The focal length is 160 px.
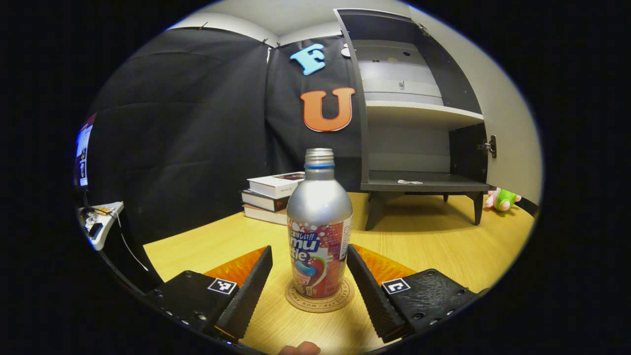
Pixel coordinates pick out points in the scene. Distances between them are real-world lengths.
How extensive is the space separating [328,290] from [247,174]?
817 mm

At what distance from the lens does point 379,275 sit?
0.284 ft

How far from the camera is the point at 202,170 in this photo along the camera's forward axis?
2.115ft

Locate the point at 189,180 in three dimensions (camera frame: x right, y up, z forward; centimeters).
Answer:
(-61.3, -1.1, 59.6)

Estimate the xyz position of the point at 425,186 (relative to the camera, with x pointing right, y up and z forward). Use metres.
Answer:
(0.259, -0.020, 0.304)

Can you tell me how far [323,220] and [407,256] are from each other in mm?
247

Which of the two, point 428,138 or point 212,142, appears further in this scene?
point 212,142

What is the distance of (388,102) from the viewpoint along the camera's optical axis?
0.904ft

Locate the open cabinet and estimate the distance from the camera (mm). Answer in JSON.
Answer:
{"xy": [419, 185], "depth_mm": 312}

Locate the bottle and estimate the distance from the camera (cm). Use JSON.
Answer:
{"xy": [319, 224], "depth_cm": 11.7}

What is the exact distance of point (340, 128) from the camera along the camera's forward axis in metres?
0.74

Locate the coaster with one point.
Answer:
(319, 305)

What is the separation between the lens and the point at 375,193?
0.36 m

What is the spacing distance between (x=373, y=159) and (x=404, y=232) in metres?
0.33

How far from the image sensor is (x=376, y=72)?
0.48 meters

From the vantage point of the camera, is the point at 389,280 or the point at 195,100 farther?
the point at 195,100

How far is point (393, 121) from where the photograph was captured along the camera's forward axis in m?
0.41

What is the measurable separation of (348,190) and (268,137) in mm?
581

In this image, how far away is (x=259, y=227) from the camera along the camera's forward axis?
0.39 m
